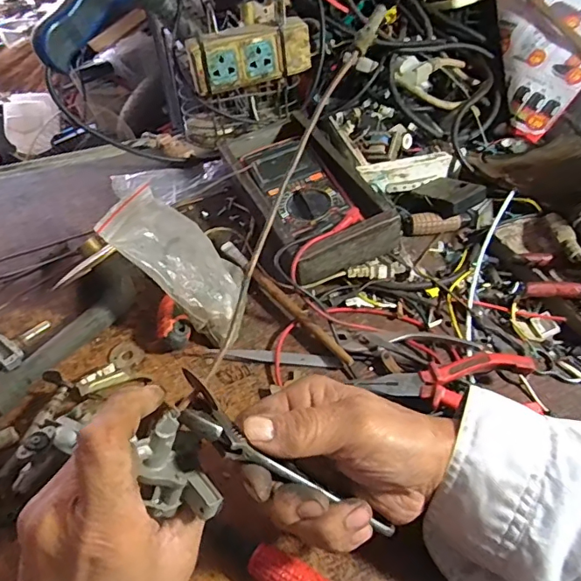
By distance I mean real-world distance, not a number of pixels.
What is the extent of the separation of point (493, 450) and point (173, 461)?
0.176 meters

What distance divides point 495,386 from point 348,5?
1.526ft

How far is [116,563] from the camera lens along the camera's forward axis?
20.8cm

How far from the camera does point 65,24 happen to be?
0.452 m

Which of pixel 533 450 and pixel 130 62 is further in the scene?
pixel 130 62

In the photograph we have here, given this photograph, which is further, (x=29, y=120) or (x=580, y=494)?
(x=29, y=120)

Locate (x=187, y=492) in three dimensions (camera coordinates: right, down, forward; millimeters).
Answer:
(-53, 104, 253)

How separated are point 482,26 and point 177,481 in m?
0.652

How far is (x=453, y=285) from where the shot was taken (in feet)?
1.547

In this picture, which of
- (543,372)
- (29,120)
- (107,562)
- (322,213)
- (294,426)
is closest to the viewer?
(107,562)

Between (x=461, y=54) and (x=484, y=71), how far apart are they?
40mm

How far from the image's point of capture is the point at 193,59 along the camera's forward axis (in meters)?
0.523

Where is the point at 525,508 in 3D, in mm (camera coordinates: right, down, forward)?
(128, 119, 265)

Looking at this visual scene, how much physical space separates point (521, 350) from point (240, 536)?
0.284 metres

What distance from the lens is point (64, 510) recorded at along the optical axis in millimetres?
214

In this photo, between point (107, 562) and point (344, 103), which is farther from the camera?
point (344, 103)

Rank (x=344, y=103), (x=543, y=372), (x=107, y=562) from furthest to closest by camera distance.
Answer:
(x=344, y=103) > (x=543, y=372) > (x=107, y=562)

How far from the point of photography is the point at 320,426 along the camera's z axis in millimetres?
254

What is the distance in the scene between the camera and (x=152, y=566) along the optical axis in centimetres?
22.6

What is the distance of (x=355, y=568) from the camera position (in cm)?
31.3

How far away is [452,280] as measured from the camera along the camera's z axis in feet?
1.563

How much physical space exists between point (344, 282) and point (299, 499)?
0.256m

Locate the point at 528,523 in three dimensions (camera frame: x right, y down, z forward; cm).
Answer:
(12.9, 12.6, 26.4)
